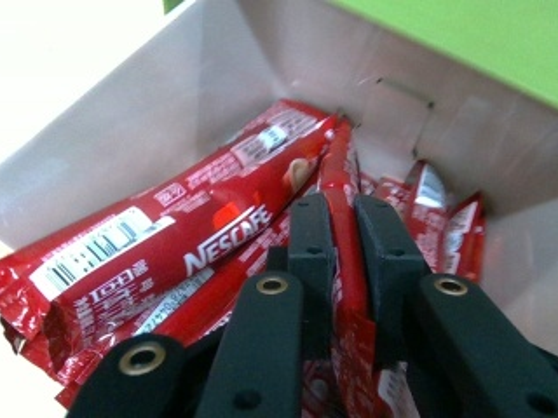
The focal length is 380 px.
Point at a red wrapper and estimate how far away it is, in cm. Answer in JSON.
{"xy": [74, 283], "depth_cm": 10.0}
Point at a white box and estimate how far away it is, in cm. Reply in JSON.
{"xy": [241, 53], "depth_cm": 15.3}
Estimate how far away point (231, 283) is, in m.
0.119
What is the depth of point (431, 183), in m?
0.168
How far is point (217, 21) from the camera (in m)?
0.132
